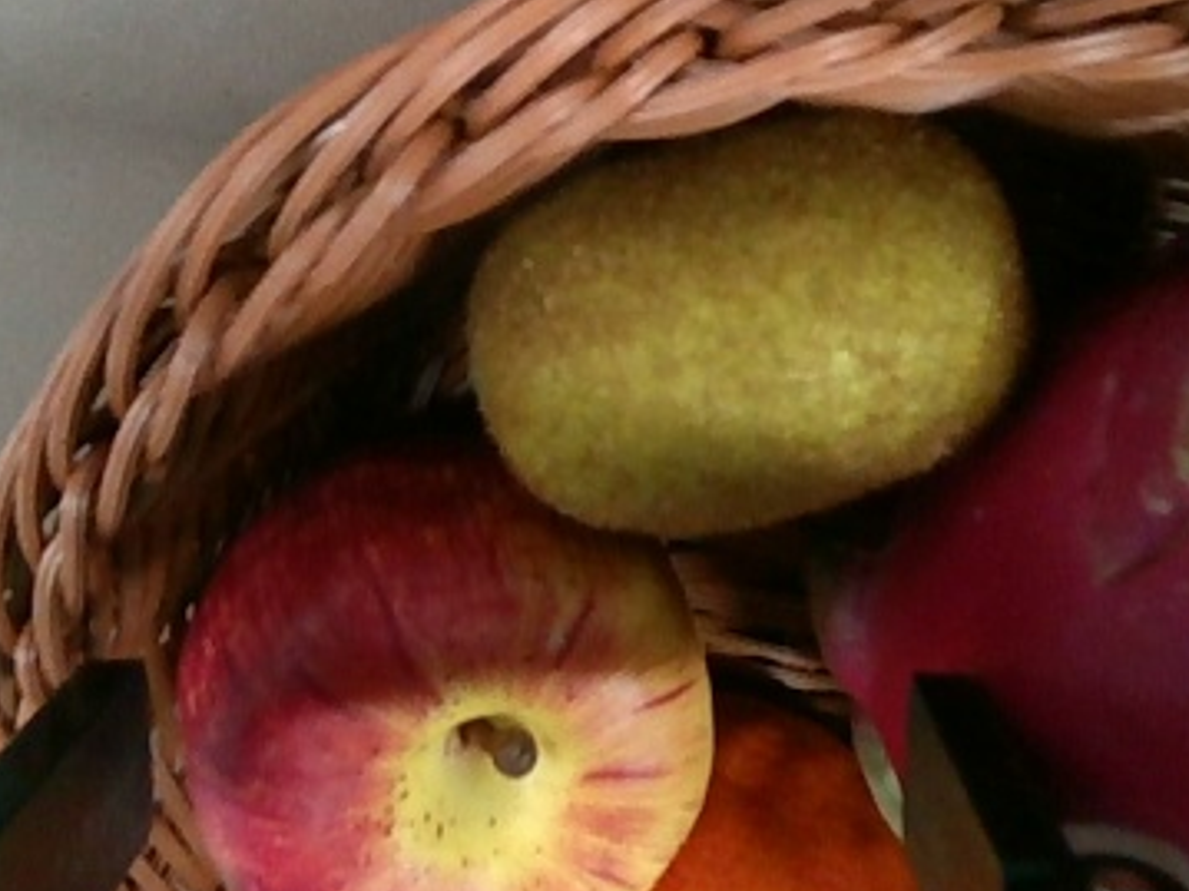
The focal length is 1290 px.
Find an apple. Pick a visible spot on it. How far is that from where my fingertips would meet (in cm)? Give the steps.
Where the fingertips would meet: pixel (529, 744), depth ~ 16.4 cm
Apple: pixel (448, 733), depth ~ 15.5 cm
Forward = object depth - fingertip depth = 15.5 - 16.4 = -0.9 cm
Right of the fingertips ~ -0.9 cm
Down from the fingertips ~ -0.5 cm
Distance = sqrt(forward**2 + right**2 + down**2) = sqrt((-0.9)**2 + (-0.9)**2 + (-0.5)**2) = 1.4 cm
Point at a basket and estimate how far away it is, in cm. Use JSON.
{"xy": [1177, 44], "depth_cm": 12.5}
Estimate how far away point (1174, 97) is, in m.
0.14
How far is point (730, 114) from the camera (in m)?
0.13
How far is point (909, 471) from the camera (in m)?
0.14
